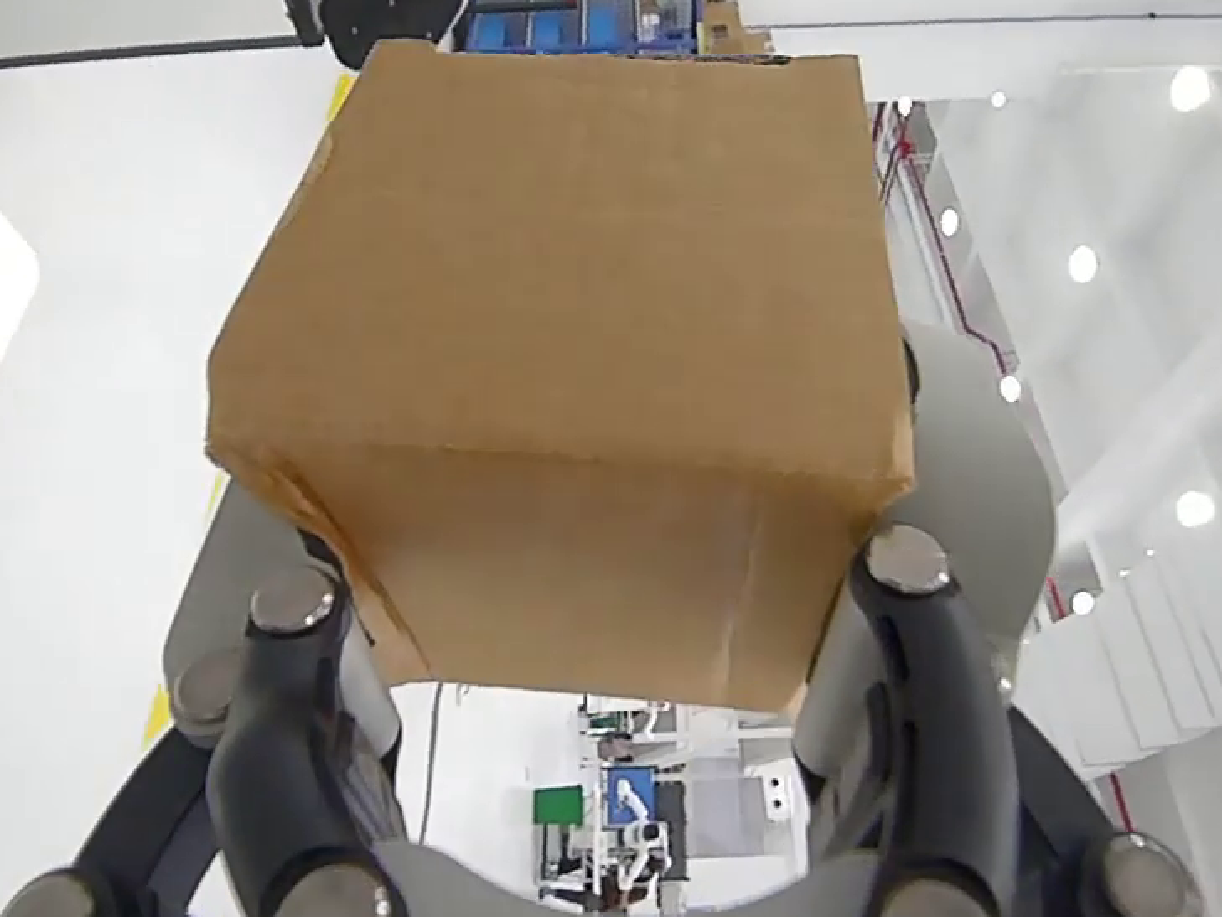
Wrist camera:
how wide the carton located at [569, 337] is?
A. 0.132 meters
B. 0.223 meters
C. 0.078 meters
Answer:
C
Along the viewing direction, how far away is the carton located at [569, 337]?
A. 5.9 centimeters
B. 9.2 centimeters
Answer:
B
